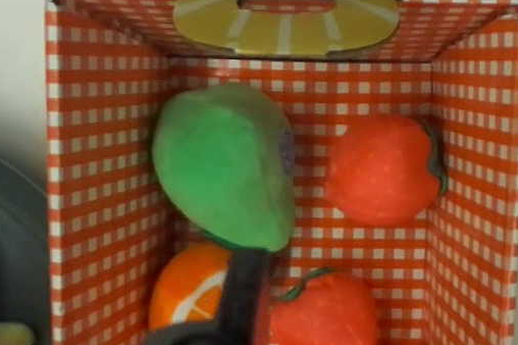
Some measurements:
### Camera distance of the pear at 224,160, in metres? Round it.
0.32 m.

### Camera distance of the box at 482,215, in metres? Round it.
0.31 m.

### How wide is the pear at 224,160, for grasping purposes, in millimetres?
Maybe 62 mm.

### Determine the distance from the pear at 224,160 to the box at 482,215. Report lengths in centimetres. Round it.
Best guess: 11 cm.

